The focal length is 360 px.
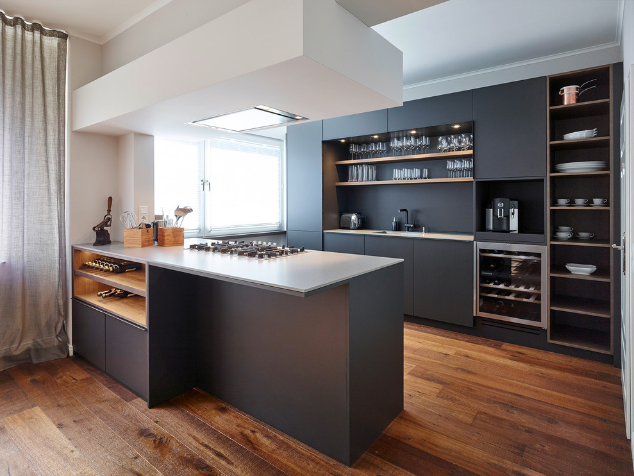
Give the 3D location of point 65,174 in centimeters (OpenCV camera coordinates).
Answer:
(-215, -54, 312)

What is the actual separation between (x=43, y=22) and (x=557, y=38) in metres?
4.30

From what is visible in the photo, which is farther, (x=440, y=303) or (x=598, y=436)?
(x=440, y=303)

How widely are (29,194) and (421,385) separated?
3.34 meters

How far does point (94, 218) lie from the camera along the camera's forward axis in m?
3.28

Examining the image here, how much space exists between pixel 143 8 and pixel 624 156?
342 cm

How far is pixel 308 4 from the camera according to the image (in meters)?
1.63

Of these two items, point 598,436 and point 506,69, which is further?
point 506,69

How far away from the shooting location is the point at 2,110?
2742 mm

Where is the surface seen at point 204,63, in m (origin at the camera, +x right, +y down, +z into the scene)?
(-0.62, -0.96, 2.02)

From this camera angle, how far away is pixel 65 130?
3.08 m

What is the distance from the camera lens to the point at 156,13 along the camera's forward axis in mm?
2732

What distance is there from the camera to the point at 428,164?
4.27 m

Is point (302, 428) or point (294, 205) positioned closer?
point (302, 428)

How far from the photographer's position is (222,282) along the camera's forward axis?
2331 millimetres

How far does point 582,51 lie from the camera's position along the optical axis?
3.41 metres

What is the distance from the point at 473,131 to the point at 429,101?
559 mm

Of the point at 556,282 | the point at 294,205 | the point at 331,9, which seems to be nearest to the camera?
the point at 331,9

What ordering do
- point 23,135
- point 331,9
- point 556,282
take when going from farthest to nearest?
point 556,282, point 23,135, point 331,9

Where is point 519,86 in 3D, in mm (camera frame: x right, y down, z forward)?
(1812, -1355, 3266)

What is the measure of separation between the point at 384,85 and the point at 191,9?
4.58 feet

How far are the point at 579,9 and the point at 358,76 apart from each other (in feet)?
6.61

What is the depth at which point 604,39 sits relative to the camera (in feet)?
10.5
